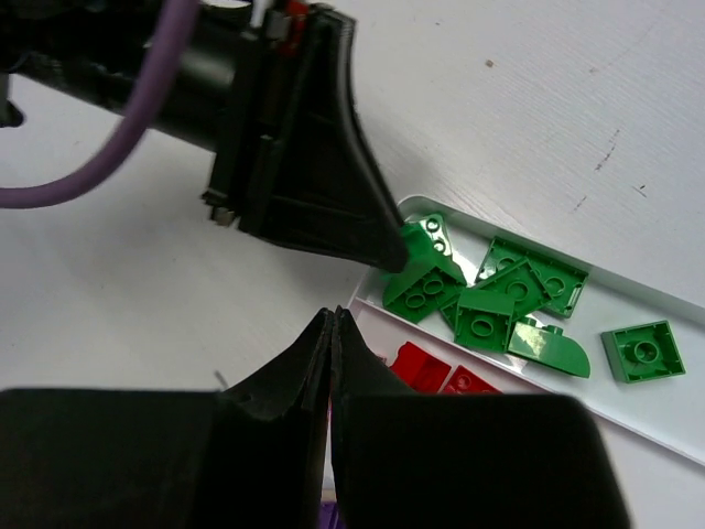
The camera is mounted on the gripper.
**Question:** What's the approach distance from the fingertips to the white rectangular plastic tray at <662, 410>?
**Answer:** 0.8 in

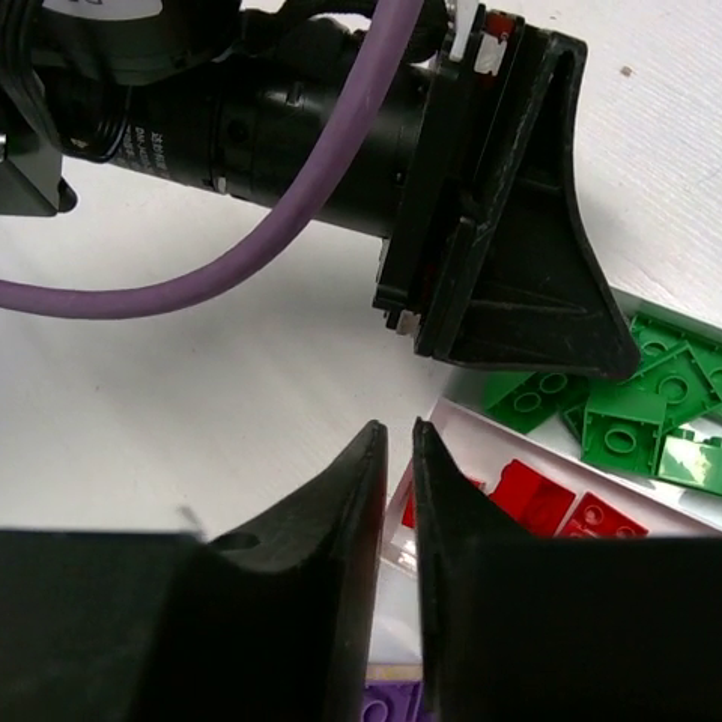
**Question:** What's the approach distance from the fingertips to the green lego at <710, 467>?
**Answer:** 1.7 in

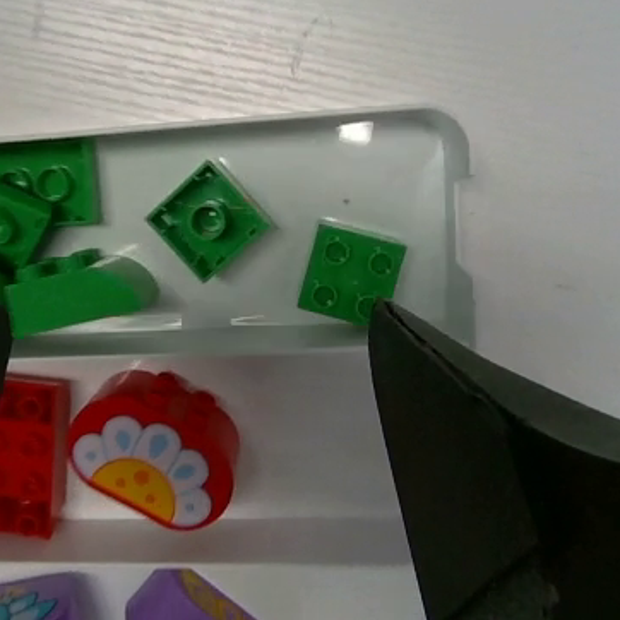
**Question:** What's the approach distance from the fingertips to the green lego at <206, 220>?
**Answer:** 3.0 in

